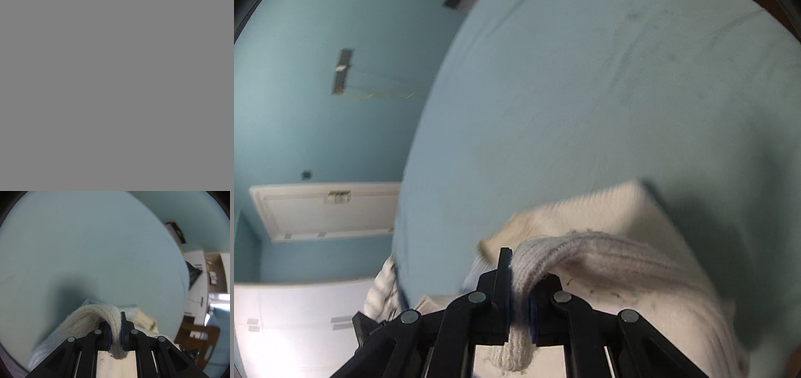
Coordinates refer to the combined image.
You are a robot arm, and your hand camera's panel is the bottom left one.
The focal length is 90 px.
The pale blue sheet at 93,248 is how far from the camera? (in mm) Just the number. 210
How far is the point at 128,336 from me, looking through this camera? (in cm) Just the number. 6.9
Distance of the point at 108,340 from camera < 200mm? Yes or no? yes
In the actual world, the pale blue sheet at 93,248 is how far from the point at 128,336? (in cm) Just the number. 21.6
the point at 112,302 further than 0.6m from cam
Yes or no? no
